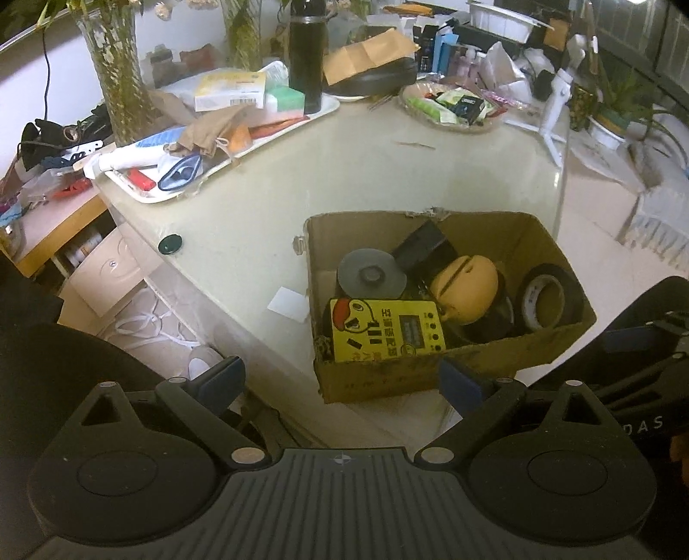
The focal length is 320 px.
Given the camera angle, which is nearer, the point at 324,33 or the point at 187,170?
the point at 187,170

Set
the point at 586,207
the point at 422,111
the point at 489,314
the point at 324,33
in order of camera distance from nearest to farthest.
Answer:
the point at 489,314
the point at 324,33
the point at 422,111
the point at 586,207

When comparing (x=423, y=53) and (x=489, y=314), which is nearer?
(x=489, y=314)

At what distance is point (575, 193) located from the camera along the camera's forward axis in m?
1.082

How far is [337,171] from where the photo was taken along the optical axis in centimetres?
43.3

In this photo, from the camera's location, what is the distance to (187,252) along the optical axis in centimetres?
33.2

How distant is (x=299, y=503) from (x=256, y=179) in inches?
16.83

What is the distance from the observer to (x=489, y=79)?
672mm

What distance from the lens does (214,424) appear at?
7.2cm

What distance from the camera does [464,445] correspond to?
6.3 cm

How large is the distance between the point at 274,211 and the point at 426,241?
0.202 metres

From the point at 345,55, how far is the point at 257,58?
17.6cm

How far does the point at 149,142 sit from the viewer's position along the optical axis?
39.9cm

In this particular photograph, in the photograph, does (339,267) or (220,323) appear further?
(220,323)

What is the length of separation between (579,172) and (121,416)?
4.948ft

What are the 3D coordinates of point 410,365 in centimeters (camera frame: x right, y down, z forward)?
(4.4, 5.0, 19.7)

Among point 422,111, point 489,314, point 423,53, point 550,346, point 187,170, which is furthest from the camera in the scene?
point 423,53

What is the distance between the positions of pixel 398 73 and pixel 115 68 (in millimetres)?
552

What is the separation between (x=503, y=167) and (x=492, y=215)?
0.281 meters

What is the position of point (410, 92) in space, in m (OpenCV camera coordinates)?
(0.153, -0.432, 0.606)

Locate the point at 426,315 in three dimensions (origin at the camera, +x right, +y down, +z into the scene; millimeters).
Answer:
(64, 22, 235)

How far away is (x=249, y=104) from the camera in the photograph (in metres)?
0.400

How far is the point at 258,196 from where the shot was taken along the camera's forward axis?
393 mm
